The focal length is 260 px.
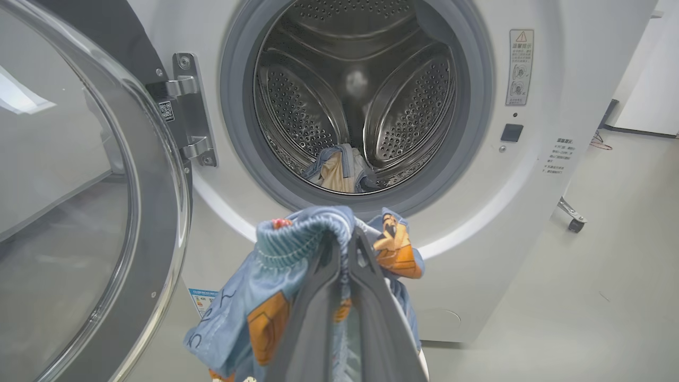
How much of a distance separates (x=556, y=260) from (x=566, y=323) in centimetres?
26.9

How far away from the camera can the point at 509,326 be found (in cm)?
60.9

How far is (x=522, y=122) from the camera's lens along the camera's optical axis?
29.7 cm

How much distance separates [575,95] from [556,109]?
0.022 m

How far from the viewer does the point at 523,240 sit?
0.381 metres

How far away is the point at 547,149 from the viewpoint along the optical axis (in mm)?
298

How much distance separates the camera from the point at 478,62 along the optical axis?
0.858ft

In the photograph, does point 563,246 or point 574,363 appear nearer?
point 574,363

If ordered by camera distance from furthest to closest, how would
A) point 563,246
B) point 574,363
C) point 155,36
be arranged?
point 563,246
point 574,363
point 155,36

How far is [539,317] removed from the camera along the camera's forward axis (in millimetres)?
641

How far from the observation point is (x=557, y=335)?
23.65 inches

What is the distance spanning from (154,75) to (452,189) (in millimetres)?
370

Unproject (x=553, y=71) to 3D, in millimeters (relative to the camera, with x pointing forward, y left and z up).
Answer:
(258, -221, 117)

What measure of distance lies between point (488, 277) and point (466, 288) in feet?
0.137

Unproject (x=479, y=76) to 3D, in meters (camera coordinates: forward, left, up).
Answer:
(0.269, -0.148, 0.113)

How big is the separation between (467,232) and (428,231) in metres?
0.053

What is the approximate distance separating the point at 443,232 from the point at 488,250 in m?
0.082

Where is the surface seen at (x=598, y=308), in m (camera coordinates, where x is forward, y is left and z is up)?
(0.683, -0.724, -0.347)

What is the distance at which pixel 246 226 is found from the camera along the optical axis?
39.1 cm

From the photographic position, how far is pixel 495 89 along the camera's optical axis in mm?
281

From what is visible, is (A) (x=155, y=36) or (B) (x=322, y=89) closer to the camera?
(A) (x=155, y=36)

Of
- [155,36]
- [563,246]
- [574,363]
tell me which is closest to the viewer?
[155,36]
